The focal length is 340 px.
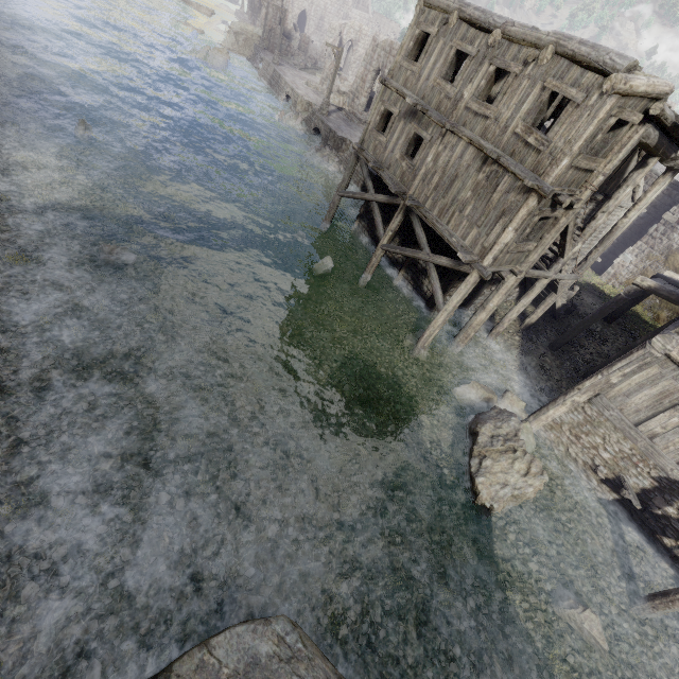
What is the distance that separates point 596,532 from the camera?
10766 mm

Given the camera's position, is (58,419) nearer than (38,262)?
Yes

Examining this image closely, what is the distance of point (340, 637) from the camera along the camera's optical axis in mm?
6945

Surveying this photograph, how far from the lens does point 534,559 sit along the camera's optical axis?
9594 millimetres

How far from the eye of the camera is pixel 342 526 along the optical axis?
28.0ft

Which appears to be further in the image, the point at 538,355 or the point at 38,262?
the point at 538,355

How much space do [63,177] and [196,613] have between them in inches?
652

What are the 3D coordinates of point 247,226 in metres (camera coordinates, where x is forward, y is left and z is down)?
(17.12, 4.63, -5.70)

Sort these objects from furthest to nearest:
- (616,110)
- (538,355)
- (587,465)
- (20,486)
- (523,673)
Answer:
1. (538,355)
2. (587,465)
3. (616,110)
4. (523,673)
5. (20,486)

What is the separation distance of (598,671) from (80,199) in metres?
22.1

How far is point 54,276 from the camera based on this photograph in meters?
10.4

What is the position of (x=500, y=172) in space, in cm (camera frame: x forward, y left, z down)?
(1084, -513, -533)

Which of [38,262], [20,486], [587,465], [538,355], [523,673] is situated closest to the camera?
[20,486]

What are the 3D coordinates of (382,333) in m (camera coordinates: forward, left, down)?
(14.66, -1.86, -0.25)

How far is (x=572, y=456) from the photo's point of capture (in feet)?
40.0

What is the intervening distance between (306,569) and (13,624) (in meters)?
4.98

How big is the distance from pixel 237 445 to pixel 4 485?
4.47 m

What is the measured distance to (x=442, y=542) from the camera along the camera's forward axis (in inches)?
358

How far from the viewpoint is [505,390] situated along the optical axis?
44.4 feet

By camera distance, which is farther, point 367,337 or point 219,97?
point 219,97

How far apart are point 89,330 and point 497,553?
13059mm

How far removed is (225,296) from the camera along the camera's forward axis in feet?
42.6

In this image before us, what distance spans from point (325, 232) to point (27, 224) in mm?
12642
